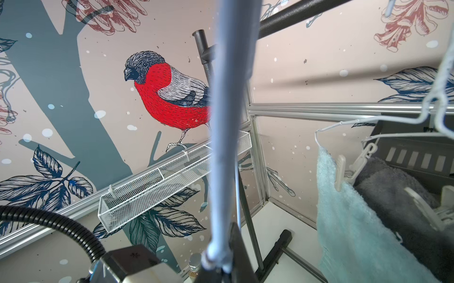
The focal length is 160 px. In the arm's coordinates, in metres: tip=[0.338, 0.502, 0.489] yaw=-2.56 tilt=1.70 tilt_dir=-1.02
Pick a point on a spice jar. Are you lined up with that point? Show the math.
Spice jar: at (196, 257)
Where the gripper would land if it went straight down: (226, 230)
Offset right in the image ≈ -0.010 m
Offset up in the image ≈ -0.026 m
Image right, in the arm's axes = (cos(yaw), sin(yaw)) = (cos(-2.56), sin(-2.56)) = (-0.836, -0.549)
Image up, in the arm's axes = (-sin(yaw), cos(yaw)) = (0.549, -0.836)
Move = offset right * image right + offset up * image up = -0.010 * (-0.836, -0.549) + (-0.026) * (0.549, -0.836) = (-0.006, 0.027) m
Target = tip + move = (0.338, 0.502) + (-0.006, 0.027) = (0.332, 0.529) m
Length of the move = sqrt((-0.006)^2 + 0.027^2) = 0.028 m
Lined up (within 0.02 m)? 0.028 >= 0.02, so no
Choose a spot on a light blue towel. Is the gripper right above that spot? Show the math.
Light blue towel: at (364, 255)
Where the gripper would land if it went straight down: (226, 230)
Offset right in the image ≈ 0.137 m
Offset up in the image ≈ 0.064 m (measured parallel to the ground, though from here the point appears below the landing spot)
Image right, in the arm's axes = (cos(yaw), sin(yaw)) = (cos(-2.56), sin(-2.56)) = (-0.836, -0.549)
Image up, in the arm's axes = (-sin(yaw), cos(yaw)) = (0.549, -0.836)
Move = offset right * image right + offset up * image up = 0.137 * (-0.836, -0.549) + 0.064 * (0.549, -0.836) = (-0.079, -0.129) m
Target = tip + move = (0.338, 0.502) + (-0.079, -0.129) = (0.259, 0.373) m
Length of the move = sqrt((-0.079)^2 + (-0.129)^2) = 0.151 m
Lined up (within 0.02 m)? 0.151 >= 0.02, so no
